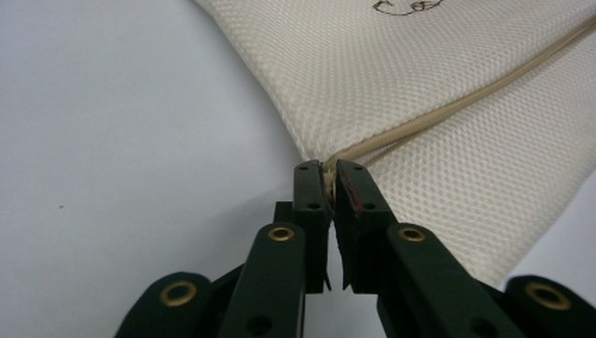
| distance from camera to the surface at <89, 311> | 97 millimeters |
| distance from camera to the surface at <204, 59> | 168 millimeters |
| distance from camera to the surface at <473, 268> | 118 millimeters |
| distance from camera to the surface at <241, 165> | 136 millimeters |
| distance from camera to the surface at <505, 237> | 134 millimeters |
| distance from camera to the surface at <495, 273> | 121 millimeters |
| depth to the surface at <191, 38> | 176 millimeters |
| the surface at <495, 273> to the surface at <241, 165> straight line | 114 millimeters |
